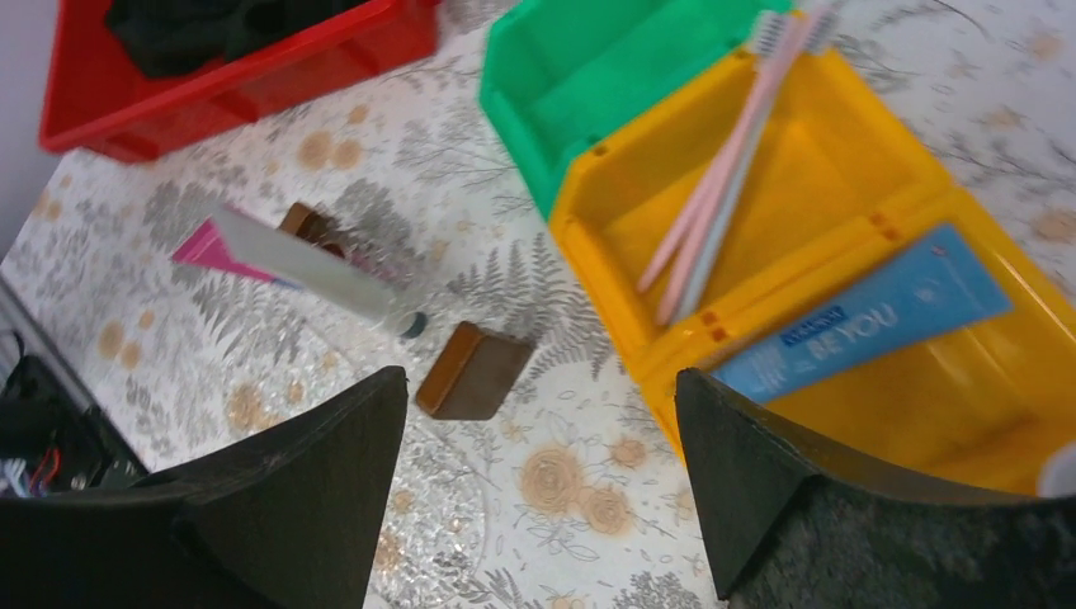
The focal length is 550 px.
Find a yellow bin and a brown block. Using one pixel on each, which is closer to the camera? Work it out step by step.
Yellow bin: pixel (954, 406), depth ≈ 28.7 cm
Brown block: pixel (484, 358), depth ≈ 32.8 cm
Comparison: 28.7 < 32.8
Closer to the camera: yellow bin
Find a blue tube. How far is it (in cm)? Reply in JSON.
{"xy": [931, 292], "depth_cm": 24.8}
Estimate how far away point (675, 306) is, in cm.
33.1
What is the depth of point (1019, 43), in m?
0.310
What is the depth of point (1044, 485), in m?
0.189
